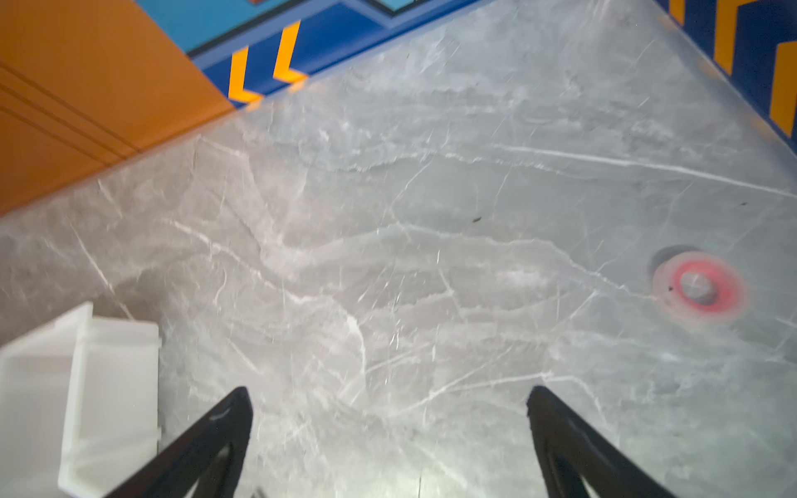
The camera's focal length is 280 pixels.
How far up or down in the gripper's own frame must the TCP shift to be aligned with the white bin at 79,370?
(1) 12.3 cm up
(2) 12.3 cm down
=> 2
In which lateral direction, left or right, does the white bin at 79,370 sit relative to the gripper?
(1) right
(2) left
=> 2
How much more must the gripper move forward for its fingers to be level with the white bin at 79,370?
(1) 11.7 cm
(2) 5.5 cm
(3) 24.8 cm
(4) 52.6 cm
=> 1
